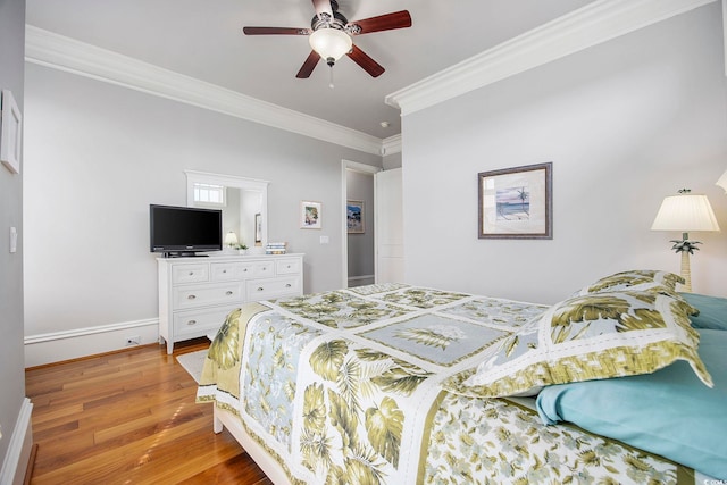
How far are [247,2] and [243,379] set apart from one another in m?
2.57

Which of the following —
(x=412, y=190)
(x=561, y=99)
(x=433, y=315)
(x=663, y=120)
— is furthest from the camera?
(x=412, y=190)

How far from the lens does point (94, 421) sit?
1829mm

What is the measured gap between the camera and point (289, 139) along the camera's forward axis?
428 centimetres

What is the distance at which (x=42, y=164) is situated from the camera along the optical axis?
2.64 meters

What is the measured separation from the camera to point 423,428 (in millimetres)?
771

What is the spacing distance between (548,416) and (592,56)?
2945 millimetres

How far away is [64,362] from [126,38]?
9.53ft

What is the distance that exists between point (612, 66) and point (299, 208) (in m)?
3.63

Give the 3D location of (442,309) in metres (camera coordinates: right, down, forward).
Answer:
(0.44, 0.37, 1.69)

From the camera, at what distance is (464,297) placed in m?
2.05

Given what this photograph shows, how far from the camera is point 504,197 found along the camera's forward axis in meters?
2.92

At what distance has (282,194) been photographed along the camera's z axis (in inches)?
166

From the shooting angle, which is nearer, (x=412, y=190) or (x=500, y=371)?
(x=500, y=371)

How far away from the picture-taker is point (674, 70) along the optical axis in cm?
211

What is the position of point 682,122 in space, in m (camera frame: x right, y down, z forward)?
(2.19, -0.83, 2.09)

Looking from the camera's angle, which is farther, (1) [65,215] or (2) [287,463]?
(1) [65,215]

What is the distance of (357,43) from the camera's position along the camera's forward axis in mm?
2738

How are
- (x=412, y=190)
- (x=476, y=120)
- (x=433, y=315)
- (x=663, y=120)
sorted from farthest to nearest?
(x=412, y=190) > (x=476, y=120) > (x=663, y=120) > (x=433, y=315)

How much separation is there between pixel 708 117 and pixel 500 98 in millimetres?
1455

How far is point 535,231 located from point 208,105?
376 centimetres

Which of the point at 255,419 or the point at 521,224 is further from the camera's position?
the point at 521,224

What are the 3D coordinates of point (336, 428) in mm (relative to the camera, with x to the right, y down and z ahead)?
(-85, 595, 972)
